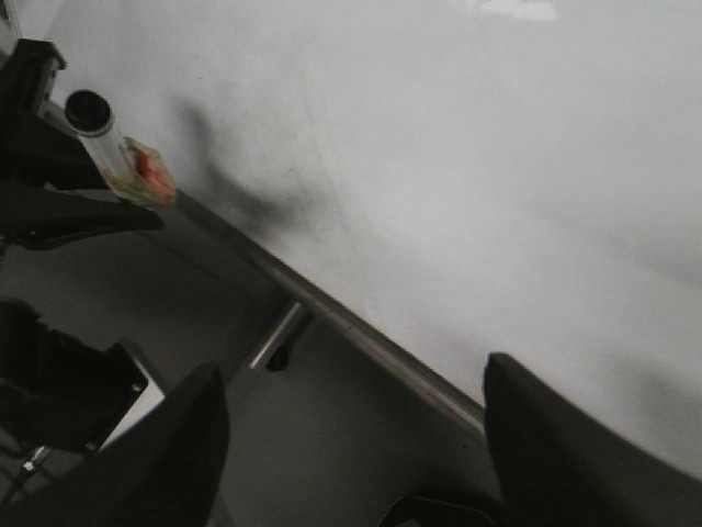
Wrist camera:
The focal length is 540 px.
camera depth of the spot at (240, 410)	60.4 inches
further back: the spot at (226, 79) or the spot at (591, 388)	the spot at (226, 79)
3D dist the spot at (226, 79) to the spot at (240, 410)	52.3 inches
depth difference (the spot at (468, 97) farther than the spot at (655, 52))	2.1 inches
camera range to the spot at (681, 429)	7.3 inches
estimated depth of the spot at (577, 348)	8.2 inches
